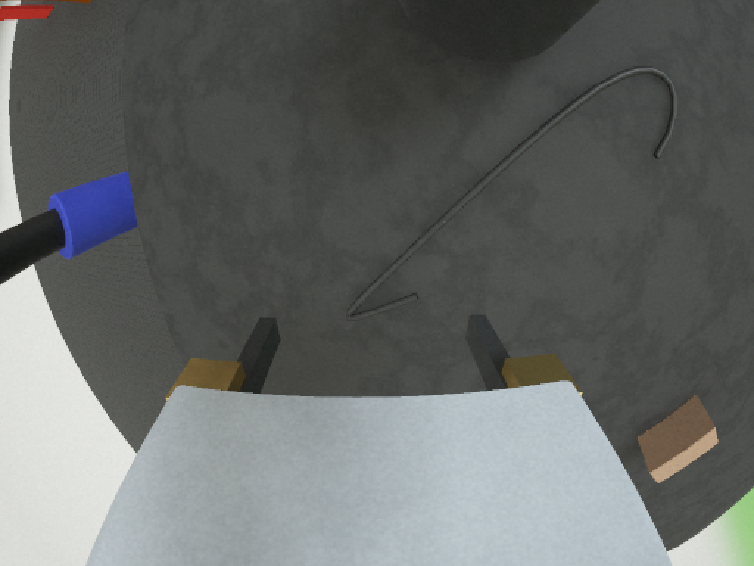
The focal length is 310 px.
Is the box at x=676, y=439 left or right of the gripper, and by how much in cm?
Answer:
Right: 25.8 cm
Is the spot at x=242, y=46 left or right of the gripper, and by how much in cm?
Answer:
Left: 7.9 cm
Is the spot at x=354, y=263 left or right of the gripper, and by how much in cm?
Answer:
Left: 1.1 cm
